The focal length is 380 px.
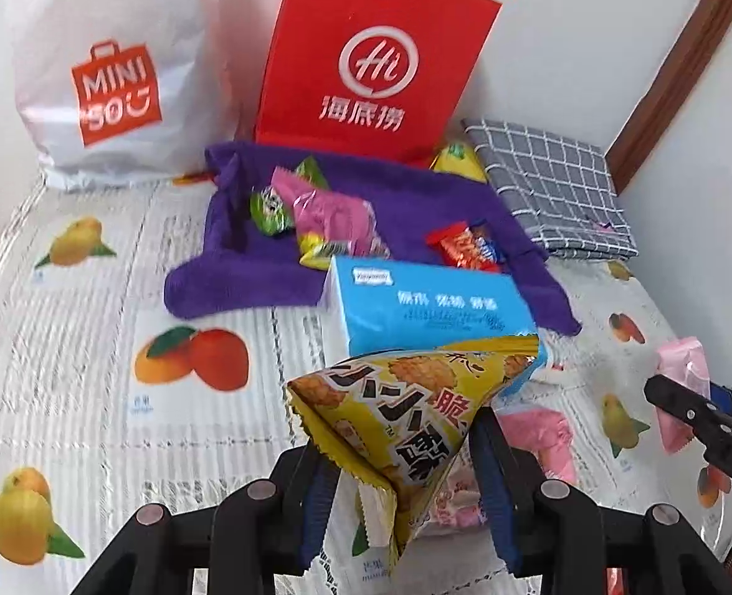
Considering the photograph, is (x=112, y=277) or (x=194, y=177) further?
(x=194, y=177)

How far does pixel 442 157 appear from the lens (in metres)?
0.493

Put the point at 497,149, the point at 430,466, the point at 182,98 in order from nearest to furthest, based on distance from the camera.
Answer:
the point at 430,466, the point at 182,98, the point at 497,149

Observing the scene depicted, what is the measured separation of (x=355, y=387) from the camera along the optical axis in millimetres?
92

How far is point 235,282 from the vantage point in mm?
266

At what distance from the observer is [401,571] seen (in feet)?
0.583

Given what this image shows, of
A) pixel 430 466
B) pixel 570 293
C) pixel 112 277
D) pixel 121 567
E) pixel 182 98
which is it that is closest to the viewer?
pixel 121 567

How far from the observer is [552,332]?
368mm

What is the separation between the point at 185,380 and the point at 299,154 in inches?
11.30

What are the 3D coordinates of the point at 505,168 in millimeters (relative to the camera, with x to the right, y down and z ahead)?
(193, -185, 496)

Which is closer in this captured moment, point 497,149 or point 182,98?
point 182,98

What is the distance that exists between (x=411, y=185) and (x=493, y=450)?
422mm

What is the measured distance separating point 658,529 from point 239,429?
0.223 meters

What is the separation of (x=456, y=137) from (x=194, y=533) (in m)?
0.590

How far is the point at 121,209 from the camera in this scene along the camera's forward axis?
0.325 m

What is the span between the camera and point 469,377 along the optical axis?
0.324 ft

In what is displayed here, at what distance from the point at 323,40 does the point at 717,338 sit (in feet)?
2.586

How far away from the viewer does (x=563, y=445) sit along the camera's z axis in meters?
0.218

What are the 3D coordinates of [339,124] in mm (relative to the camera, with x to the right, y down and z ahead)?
(-33, -198, 408)

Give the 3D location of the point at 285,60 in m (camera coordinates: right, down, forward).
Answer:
(-0.088, -0.244, 0.335)

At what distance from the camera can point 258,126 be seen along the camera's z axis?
39.1 cm

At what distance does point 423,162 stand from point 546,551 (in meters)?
0.475

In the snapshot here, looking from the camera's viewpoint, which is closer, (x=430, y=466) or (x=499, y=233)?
(x=430, y=466)
